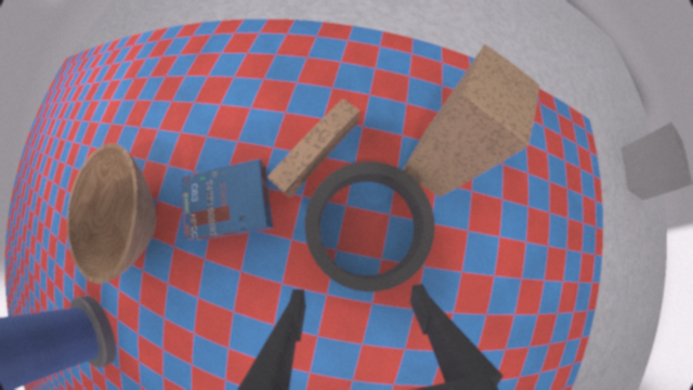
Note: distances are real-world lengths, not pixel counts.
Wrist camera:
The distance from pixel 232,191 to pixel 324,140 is 82 millimetres.
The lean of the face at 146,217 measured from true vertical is 26 deg.
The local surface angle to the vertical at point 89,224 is 27 deg.
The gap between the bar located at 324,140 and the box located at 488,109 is 55 millimetres.
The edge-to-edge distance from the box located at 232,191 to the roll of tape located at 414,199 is 29 millimetres.
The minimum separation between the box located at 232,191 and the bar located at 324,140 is 6 millimetres.
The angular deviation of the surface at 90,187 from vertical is 24 deg.
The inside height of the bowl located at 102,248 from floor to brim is 55 millimetres.
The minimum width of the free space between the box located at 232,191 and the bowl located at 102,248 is 30 millimetres.
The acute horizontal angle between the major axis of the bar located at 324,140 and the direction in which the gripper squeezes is 49 deg.
